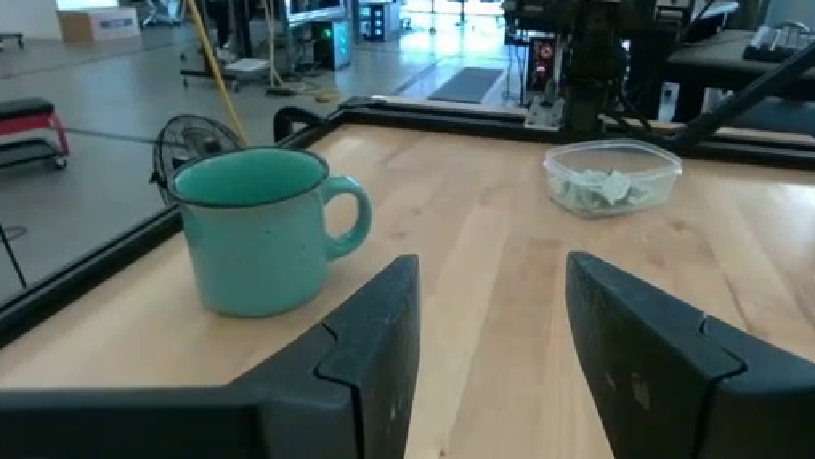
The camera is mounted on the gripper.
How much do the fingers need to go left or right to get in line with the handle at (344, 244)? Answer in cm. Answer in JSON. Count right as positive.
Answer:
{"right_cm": -9.2}
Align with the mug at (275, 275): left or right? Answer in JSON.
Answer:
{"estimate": "left"}
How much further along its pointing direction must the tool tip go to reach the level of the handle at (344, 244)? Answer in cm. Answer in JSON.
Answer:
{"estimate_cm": 28.6}
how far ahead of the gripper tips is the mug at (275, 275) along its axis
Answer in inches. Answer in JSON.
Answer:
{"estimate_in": 8.8}
